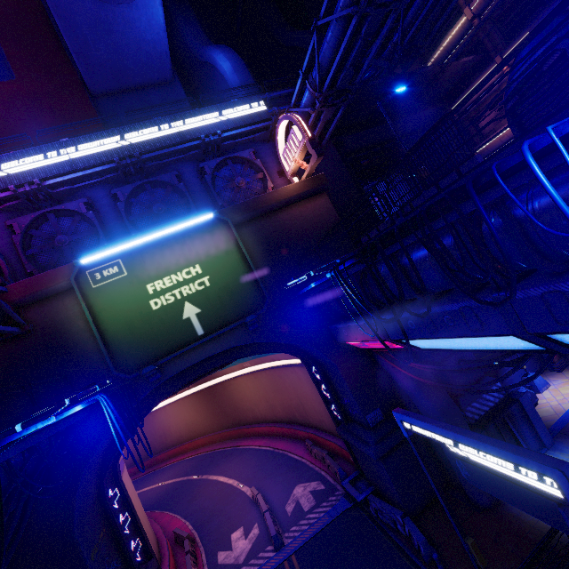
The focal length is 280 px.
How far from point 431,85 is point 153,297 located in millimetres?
26632

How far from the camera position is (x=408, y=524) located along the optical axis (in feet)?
43.0

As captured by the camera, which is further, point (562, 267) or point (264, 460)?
point (264, 460)

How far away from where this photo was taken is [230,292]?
14281mm

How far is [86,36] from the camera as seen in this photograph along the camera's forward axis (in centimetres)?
2089

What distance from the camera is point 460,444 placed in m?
7.64

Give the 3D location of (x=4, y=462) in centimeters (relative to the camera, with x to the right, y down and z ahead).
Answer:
(-868, 552, 880)

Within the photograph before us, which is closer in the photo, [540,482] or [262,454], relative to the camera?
[540,482]

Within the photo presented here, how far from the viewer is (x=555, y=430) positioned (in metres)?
15.1

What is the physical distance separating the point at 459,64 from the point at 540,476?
91.7ft

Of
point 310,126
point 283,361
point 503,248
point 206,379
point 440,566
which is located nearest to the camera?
point 503,248

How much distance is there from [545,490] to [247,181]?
62.0 feet

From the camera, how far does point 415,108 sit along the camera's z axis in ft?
82.5

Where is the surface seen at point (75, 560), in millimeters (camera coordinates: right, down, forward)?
(-8268, 10901, 11234)

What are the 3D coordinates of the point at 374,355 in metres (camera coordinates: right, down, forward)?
(5.00, 3.92, 15.77)

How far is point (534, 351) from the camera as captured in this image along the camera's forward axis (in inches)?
286

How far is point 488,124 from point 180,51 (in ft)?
126

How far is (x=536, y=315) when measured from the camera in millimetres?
5867

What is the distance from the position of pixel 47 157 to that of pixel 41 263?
18.2 feet

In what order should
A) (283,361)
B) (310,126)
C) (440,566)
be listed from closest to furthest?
(440,566) → (310,126) → (283,361)

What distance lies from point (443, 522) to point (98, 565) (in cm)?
1528

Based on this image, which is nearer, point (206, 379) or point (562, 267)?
point (562, 267)

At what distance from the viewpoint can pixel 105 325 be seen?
12633mm
